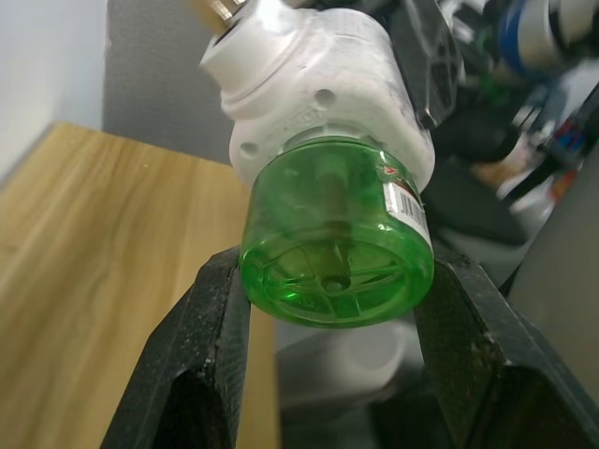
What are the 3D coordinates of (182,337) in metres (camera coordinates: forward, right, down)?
(0.063, -0.020, 0.019)

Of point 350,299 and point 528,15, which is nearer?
point 350,299

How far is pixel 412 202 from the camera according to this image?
8.3cm

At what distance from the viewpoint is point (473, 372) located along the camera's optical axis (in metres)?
0.063

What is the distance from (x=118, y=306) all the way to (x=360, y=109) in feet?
1.113

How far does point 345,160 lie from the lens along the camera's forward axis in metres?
0.080

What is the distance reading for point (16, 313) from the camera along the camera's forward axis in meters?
0.310

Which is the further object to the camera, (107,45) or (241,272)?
(107,45)

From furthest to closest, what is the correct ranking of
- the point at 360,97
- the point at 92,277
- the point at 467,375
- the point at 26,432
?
the point at 92,277 → the point at 26,432 → the point at 360,97 → the point at 467,375

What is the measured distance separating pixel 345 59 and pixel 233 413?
0.080 m

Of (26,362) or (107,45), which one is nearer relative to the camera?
(26,362)

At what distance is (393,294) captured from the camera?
0.078 meters

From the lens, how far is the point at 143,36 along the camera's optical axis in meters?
0.604

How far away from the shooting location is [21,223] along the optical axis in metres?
0.372

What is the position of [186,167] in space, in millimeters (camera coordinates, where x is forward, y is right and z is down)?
(541, -166, -83)

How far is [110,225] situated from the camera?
41.2 centimetres

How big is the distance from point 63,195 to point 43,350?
189mm

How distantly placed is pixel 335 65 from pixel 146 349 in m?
0.072

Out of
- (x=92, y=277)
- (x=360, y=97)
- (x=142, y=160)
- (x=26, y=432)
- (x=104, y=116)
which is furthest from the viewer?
(x=104, y=116)

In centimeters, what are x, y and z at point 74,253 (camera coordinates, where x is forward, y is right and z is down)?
(37.0, -22.8, 3.0)

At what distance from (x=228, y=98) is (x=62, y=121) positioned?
1.753ft

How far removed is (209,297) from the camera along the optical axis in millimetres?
70

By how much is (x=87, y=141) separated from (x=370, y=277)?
1.749ft
